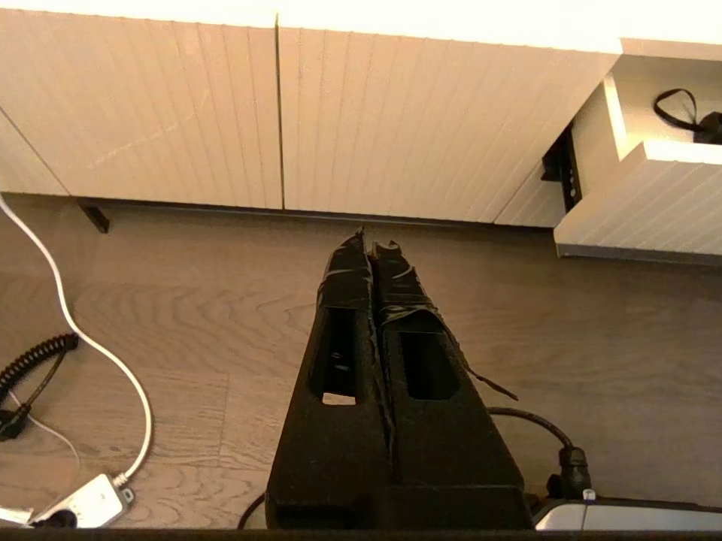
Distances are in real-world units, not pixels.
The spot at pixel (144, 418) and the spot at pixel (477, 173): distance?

578 millimeters or so.

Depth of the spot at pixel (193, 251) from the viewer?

817 millimeters from the camera.

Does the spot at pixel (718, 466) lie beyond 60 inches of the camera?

Nope.

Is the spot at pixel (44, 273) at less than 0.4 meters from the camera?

Nope.

